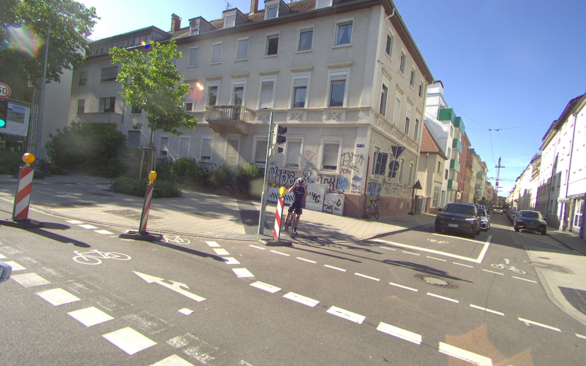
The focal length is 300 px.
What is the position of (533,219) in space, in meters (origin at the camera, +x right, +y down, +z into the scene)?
(18.96, 2.13, 23.88)

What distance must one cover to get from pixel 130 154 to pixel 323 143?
1547 centimetres

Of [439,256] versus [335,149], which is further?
[335,149]

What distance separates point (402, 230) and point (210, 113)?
52.4ft

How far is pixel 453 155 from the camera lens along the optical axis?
147 feet

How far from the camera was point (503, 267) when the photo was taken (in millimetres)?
8877

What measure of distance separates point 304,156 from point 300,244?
10860 millimetres

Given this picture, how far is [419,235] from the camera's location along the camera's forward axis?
13.5 meters

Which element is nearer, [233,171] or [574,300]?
[574,300]

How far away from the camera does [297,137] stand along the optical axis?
19.0m

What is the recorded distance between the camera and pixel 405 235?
43.1ft

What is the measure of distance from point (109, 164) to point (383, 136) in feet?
68.6

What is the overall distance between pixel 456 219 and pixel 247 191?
38.3ft

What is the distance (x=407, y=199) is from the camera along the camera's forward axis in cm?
2517

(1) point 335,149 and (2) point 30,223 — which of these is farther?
(1) point 335,149

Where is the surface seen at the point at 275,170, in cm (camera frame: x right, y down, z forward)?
(-127, -130, 1980)

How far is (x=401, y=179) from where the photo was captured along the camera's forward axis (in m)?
23.7

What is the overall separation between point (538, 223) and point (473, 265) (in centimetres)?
2042

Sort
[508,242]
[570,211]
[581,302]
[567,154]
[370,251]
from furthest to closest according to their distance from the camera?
1. [567,154]
2. [570,211]
3. [508,242]
4. [370,251]
5. [581,302]

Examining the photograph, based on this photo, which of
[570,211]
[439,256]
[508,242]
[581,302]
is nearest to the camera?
[581,302]

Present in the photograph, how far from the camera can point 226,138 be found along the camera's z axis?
72.3 ft

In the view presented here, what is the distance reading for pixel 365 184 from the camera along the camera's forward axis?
1721 centimetres

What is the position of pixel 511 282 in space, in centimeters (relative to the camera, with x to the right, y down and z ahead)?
(518, 208, 717)
